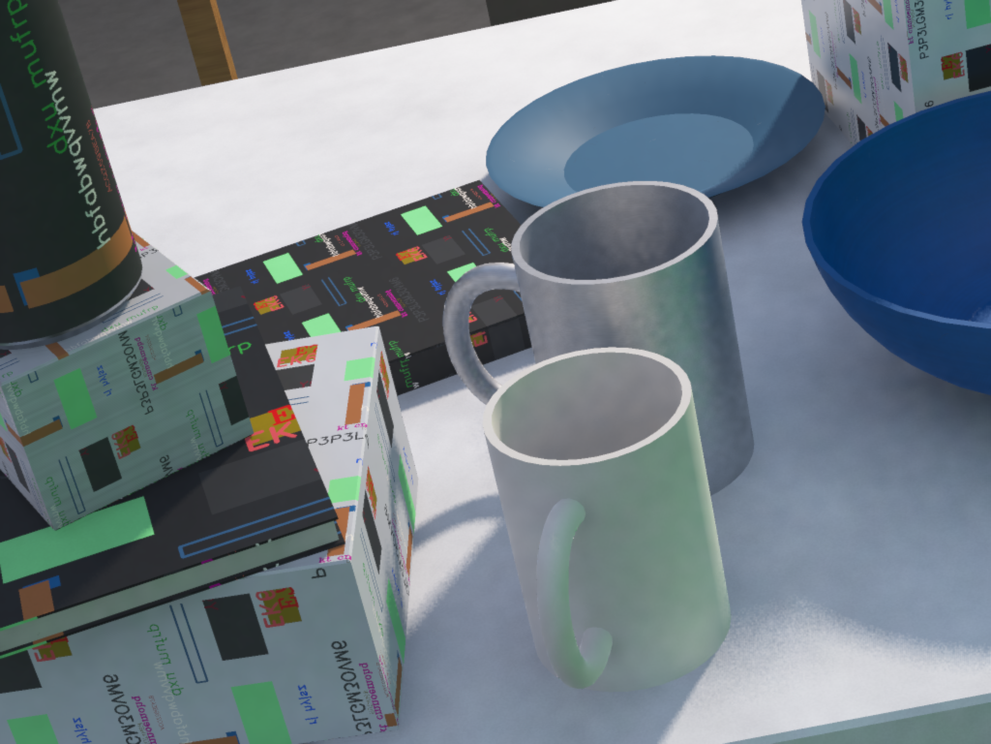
The depth of the plate at (x=657, y=128) exceeds that of the mug at (x=610, y=517) by 15.2 inches.
Measured from the camera, the box at (x=121, y=398) is 28.0 inches away.
The scene depth at the spot at pixel (x=693, y=176) is 40.1 inches.
The range from the camera to the spot at pixel (x=16, y=476) is 28.9 inches.
